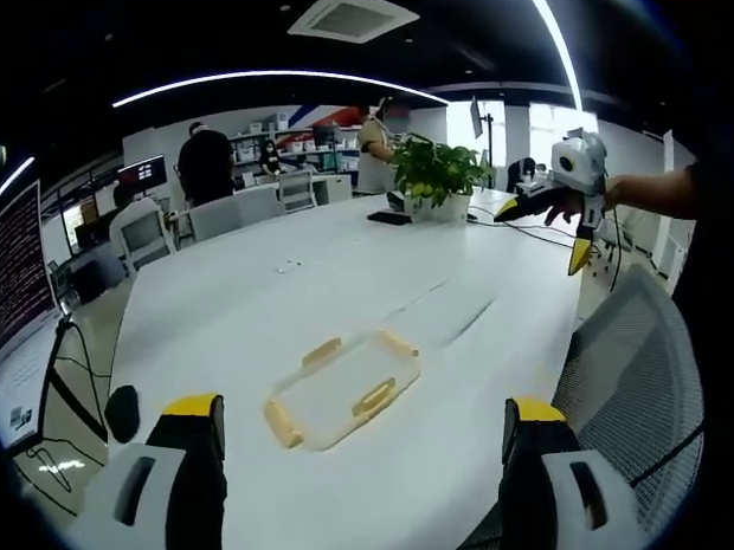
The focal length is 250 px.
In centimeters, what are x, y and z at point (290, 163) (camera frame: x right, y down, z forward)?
(-179.8, -264.2, 532.6)

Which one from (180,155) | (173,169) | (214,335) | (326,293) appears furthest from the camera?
(173,169)

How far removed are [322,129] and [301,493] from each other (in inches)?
201.84

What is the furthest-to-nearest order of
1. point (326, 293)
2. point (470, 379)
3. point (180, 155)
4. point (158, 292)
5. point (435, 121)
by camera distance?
1. point (435, 121)
2. point (180, 155)
3. point (158, 292)
4. point (326, 293)
5. point (470, 379)

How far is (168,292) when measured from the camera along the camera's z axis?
1.696ft

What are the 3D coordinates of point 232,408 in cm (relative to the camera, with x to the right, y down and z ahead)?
(-16.5, 16.2, 24.2)

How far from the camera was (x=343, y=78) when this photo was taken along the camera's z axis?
4.216 m

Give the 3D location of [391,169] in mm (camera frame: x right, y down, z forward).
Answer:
(169, -739, 1644)

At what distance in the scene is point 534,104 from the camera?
3.714 metres

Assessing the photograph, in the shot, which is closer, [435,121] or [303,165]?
[303,165]

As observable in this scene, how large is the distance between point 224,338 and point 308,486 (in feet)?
0.930

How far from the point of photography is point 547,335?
323 mm

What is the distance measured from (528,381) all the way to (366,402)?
8.41 inches

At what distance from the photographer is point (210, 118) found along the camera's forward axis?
4.085 m

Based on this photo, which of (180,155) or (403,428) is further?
(180,155)

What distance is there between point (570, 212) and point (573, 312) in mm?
211

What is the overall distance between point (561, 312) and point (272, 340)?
1.709 feet

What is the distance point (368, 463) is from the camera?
19.1cm

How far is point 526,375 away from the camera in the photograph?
0.263m

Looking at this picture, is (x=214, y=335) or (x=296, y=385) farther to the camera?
(x=214, y=335)

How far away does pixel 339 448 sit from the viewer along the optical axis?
0.206 m

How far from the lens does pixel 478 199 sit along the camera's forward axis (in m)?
1.345

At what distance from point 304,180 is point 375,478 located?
3499 millimetres
